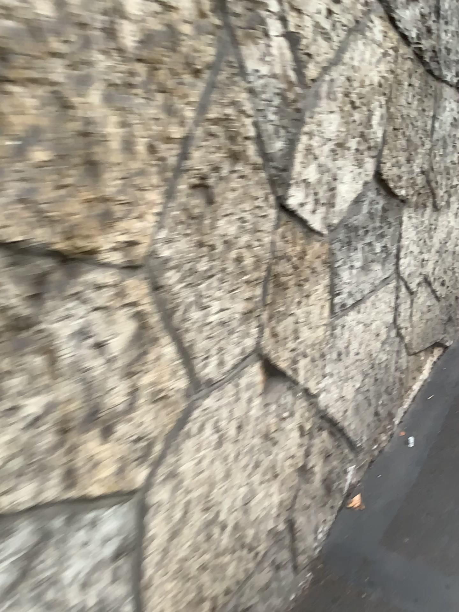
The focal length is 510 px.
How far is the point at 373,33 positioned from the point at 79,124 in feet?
3.07

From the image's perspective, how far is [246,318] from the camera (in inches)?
39.6

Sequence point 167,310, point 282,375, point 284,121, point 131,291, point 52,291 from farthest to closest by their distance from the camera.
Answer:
point 282,375
point 284,121
point 167,310
point 131,291
point 52,291

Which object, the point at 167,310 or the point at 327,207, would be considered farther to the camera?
the point at 327,207

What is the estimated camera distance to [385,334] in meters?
1.70

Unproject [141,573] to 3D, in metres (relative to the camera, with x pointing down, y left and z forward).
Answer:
(0.46, 0.15, 0.86)

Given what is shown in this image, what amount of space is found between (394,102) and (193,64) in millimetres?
867

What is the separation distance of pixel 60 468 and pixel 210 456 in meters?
0.36

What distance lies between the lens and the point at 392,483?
1.70m

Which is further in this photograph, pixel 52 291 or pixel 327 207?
pixel 327 207

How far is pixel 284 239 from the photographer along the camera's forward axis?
1.07m

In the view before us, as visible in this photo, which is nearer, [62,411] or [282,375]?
[62,411]

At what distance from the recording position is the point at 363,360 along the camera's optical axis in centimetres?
159

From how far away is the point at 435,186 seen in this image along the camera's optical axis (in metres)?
1.73

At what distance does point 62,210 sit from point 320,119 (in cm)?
70

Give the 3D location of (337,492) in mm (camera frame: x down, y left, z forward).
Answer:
(608, -342, 1597)

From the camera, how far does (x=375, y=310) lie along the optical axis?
62.6 inches

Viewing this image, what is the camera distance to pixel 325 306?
1296 millimetres

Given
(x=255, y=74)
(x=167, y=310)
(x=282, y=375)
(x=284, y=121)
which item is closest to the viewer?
(x=167, y=310)

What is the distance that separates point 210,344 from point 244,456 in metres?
0.31

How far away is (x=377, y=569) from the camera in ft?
4.72

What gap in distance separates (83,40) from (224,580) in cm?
105

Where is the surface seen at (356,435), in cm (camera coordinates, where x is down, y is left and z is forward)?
(44, -42, 166)
